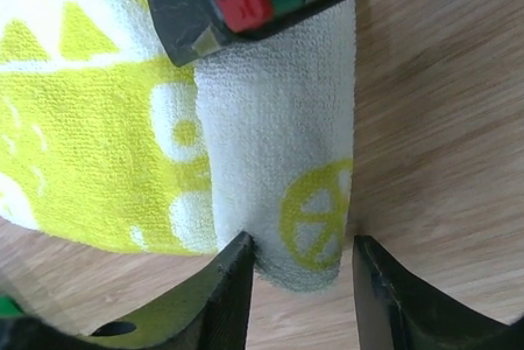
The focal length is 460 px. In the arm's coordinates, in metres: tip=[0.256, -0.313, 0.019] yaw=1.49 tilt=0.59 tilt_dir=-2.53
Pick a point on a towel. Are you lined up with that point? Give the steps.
Towel: at (96, 144)
Where the gripper would land: (307, 246)
Gap right in the image ≈ -0.074 m
Gap up in the image ≈ 0.028 m
Image right, in the arm's axes = (cos(yaw), sin(yaw)) = (cos(1.49), sin(1.49)) = (0.081, 0.997)
Image up, in the arm's axes = (-sin(yaw), cos(yaw)) = (-0.997, 0.081)
Move = gap right * image right + gap up * image up = -0.074 * (0.081, 0.997) + 0.028 * (-0.997, 0.081) = (-0.034, -0.072) m
Target = tip + move = (0.256, -0.313) + (-0.034, -0.072) = (0.222, -0.385) m
Length of the move = sqrt((-0.034)^2 + (-0.072)^2) = 0.080 m
Lined up (within 0.02 m)? 0.080 >= 0.02, so no
